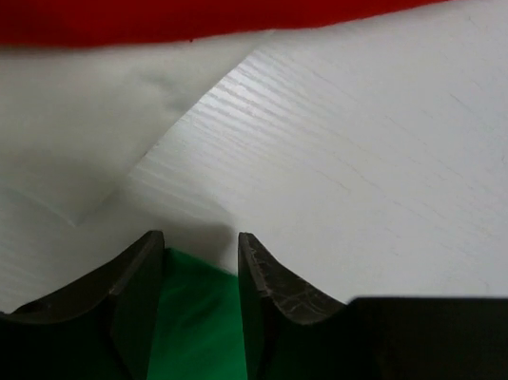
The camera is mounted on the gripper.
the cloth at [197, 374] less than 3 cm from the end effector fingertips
No
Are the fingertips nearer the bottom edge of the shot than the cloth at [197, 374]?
No
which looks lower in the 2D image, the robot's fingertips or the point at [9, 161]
The robot's fingertips
